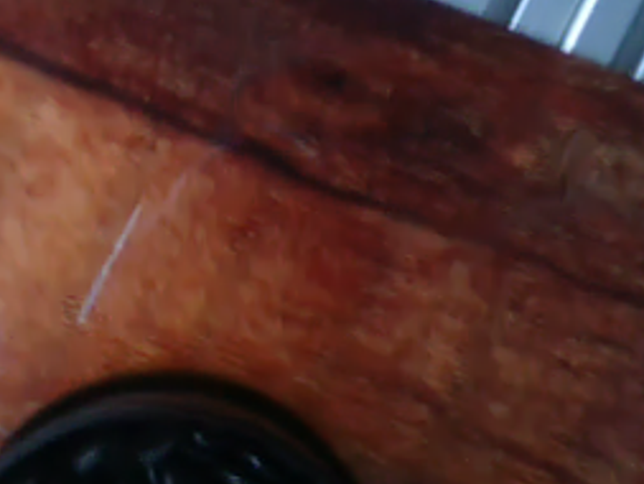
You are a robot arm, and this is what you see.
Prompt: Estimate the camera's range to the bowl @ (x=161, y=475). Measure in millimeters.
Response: About 321 mm

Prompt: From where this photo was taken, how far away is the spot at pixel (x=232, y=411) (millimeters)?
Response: About 326 mm

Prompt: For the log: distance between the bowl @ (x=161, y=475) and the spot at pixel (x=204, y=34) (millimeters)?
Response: About 133 mm

